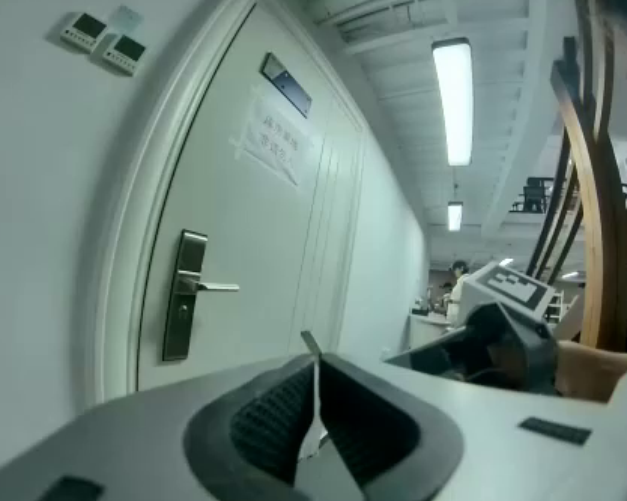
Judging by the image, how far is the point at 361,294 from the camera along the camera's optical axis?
5.112 feet

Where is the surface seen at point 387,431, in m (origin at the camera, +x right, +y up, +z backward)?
(0.025, -0.061, -0.063)

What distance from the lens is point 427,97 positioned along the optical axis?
1.494 meters

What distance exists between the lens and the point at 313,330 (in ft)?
3.450

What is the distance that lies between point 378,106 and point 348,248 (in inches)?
51.19

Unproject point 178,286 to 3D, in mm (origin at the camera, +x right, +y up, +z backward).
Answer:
(-336, -91, -514)

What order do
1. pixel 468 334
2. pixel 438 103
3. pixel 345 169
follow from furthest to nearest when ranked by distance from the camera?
pixel 438 103
pixel 345 169
pixel 468 334

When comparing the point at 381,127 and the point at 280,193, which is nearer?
the point at 280,193

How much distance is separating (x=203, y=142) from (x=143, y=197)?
0.743 feet

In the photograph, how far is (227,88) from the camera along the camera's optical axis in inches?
22.55

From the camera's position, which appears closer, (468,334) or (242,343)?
(468,334)

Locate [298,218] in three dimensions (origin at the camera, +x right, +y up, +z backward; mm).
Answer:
(-60, 127, -902)

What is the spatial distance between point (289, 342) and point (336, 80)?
131.7cm

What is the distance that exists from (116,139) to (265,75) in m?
0.555

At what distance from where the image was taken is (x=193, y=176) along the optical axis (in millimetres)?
532

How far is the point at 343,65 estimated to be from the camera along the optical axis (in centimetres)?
115.8

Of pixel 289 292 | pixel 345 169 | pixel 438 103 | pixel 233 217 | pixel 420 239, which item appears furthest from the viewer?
pixel 420 239

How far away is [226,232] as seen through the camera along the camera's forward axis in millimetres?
634

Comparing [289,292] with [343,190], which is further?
[343,190]

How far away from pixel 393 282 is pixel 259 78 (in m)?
2.083

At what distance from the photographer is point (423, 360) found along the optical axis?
0.128 metres

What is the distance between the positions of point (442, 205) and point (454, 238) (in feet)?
3.104

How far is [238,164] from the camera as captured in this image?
0.643 meters
